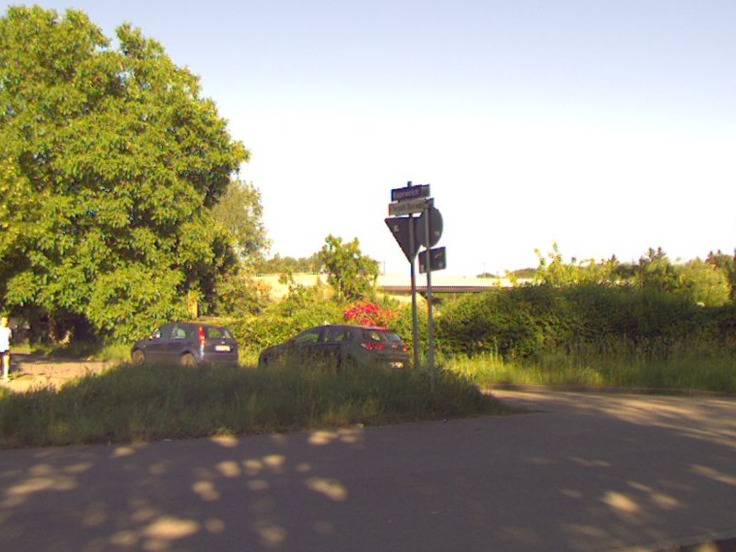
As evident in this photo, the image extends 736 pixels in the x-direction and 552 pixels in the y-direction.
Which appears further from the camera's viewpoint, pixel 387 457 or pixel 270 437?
pixel 270 437

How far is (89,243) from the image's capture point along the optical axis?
36.2m

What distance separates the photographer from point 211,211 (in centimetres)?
4030

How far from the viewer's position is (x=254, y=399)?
11.9 metres

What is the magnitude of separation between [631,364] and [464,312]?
694cm

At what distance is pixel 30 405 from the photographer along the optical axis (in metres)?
10.2

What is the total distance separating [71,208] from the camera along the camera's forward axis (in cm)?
3880

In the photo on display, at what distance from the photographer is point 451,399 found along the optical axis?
1348 centimetres

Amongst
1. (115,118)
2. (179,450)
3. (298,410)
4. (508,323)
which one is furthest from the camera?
(115,118)

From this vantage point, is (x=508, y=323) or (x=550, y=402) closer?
(x=550, y=402)

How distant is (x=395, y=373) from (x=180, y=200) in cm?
2718

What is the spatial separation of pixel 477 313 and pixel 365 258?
432 inches

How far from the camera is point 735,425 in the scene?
1162 centimetres

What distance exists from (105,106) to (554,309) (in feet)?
62.4

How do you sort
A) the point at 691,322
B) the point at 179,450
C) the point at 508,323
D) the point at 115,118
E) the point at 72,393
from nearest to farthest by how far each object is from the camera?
1. the point at 179,450
2. the point at 72,393
3. the point at 691,322
4. the point at 508,323
5. the point at 115,118

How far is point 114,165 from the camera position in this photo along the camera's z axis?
114 feet

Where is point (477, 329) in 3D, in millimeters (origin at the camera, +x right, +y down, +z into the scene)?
(2932, 1423, 26879)

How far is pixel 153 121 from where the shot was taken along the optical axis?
35875mm

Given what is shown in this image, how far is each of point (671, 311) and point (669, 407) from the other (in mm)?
11930

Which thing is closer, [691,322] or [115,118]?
[691,322]

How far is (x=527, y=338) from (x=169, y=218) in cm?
1704

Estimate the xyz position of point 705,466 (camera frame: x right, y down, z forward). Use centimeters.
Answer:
(288, 158, 862)

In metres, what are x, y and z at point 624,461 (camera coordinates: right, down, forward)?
(2.22, 1.57, 8.71)
